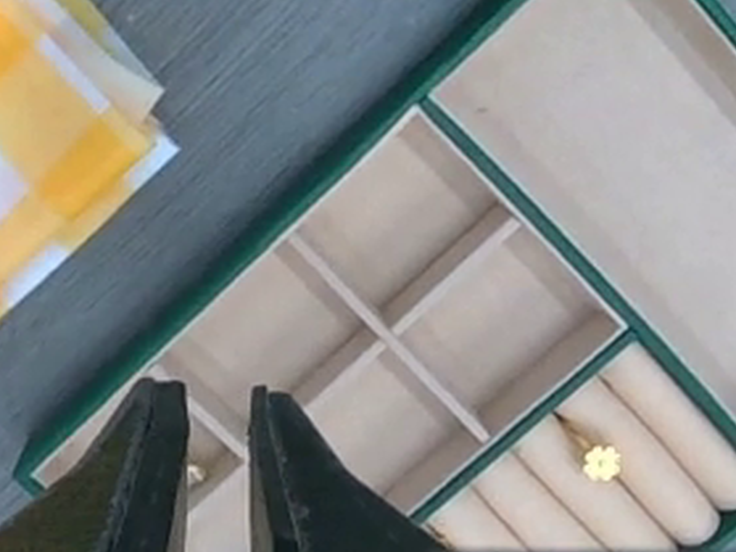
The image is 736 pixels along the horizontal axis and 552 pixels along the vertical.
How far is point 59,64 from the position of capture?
0.257 metres

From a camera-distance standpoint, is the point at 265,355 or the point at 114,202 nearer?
the point at 114,202

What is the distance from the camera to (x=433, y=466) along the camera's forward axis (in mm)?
294

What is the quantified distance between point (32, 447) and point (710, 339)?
0.192m

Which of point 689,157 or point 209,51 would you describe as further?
point 689,157

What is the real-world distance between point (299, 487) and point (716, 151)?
22.3 centimetres

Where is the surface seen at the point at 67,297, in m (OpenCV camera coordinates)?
(-0.084, 0.006, 0.283)

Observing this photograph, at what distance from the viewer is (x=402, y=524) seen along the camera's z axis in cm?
9.2

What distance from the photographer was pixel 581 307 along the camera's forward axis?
0.965ft

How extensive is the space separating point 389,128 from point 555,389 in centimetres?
8.4

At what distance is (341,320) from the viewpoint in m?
0.290

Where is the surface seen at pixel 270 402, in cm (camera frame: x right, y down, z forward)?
(-1.3, 1.6, 13.1)

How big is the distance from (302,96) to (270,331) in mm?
65

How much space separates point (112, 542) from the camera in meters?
0.084

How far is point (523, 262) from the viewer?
0.291 metres

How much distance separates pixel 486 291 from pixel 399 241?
28mm

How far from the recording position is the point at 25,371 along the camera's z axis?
287 millimetres

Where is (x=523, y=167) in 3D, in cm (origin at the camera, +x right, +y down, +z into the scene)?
(4.1, -2.9, 28.5)

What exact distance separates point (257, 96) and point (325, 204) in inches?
1.35

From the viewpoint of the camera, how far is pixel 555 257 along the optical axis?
286 mm
